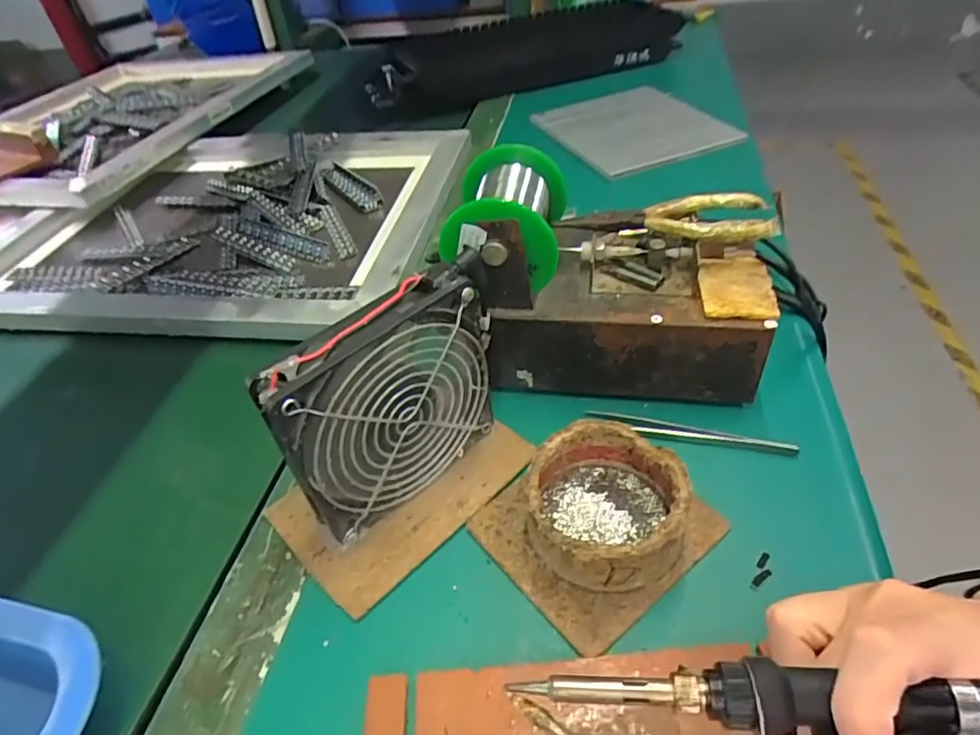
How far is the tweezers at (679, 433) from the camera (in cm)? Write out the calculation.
Edges: (587, 415), (797, 454)
True size across the line of sight ≈ 13.3 cm
Size in the image = √((797 − 587)² + (454 − 415)²) = 214 px
Focal length ≈ 590 px
Depth = focal length × true size / size in the image = 590 × 13.3 / 214 = 36.7 cm
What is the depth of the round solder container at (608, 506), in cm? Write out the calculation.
Edges: (608, 420), (608, 592)
True size across the line of sight ≈ 9.2 cm
Size in the image = 592 − 420 = 172 px
Depth = focal length × true size / size in the image = 590 × 9.2 / 172 = 31.6 cm
